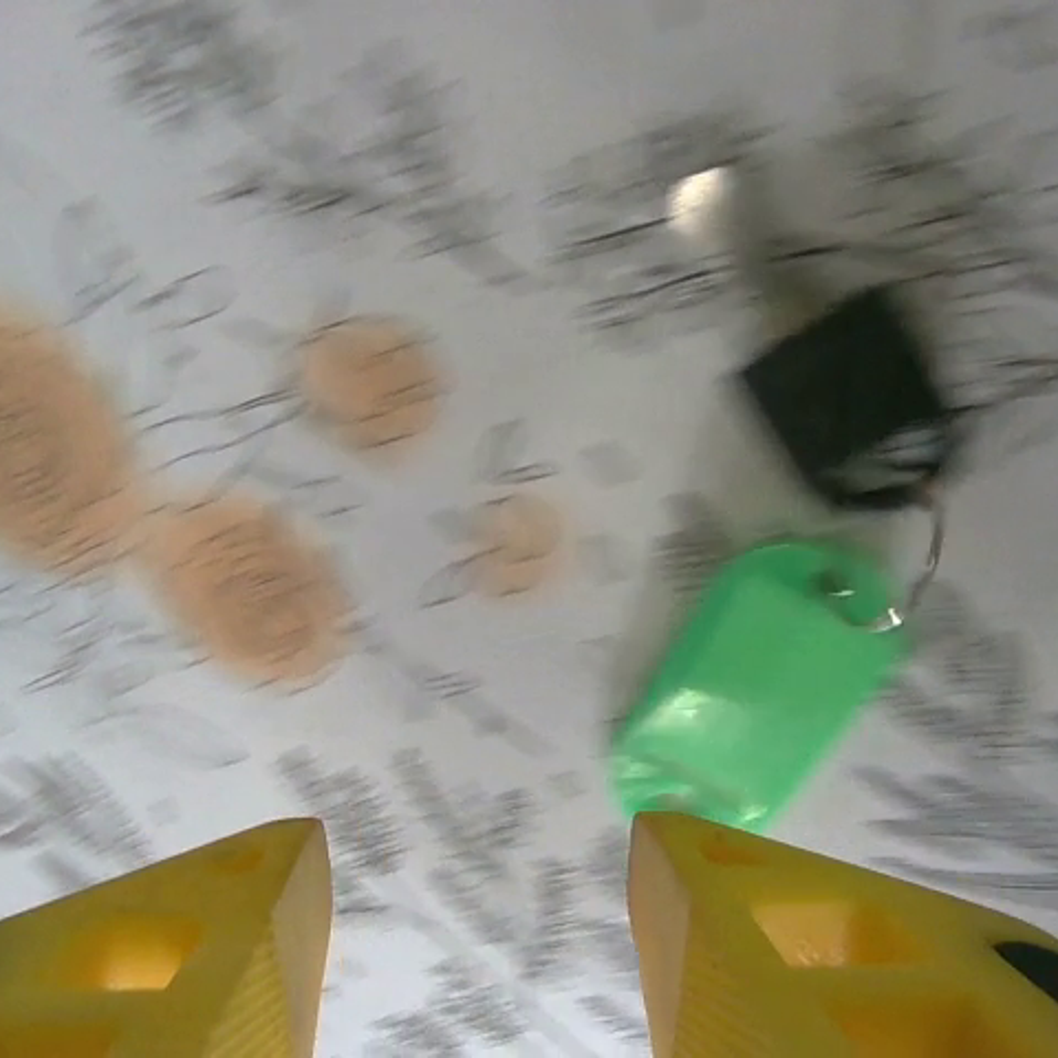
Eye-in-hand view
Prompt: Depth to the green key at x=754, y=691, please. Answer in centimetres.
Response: 10.2 centimetres

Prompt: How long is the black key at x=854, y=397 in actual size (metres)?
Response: 0.023 metres

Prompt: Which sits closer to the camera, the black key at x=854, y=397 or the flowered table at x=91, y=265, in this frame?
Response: the black key

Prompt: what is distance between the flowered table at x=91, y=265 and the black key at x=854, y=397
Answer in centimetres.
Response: 9.5 centimetres

